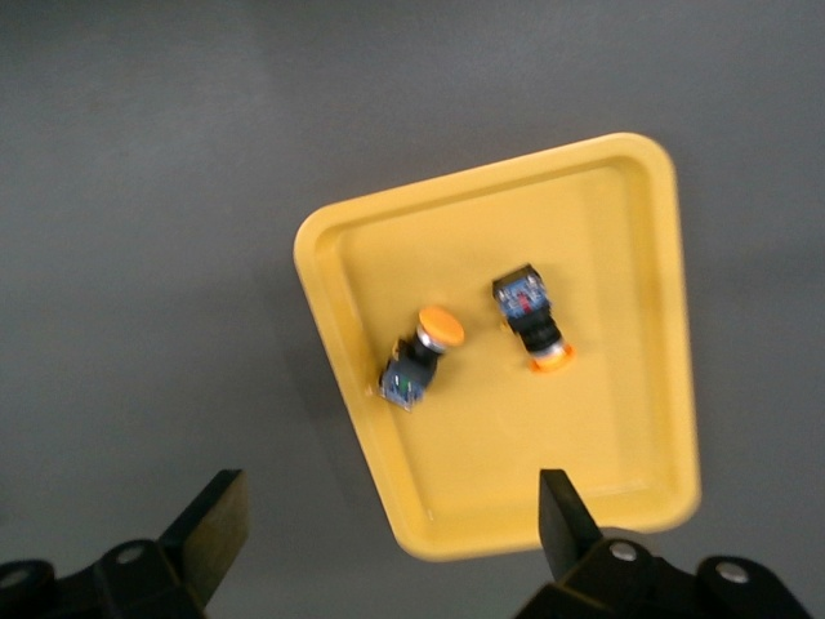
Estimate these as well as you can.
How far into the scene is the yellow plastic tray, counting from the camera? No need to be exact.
18 inches
